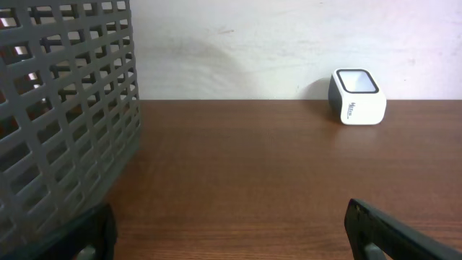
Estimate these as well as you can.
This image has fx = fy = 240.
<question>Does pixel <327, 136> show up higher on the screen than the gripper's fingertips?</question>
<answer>yes</answer>
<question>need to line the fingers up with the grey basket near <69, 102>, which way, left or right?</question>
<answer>left</answer>
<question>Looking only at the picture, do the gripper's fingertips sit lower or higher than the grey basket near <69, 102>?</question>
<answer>lower</answer>
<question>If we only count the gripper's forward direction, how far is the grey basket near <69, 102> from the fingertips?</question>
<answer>0.146 m</answer>
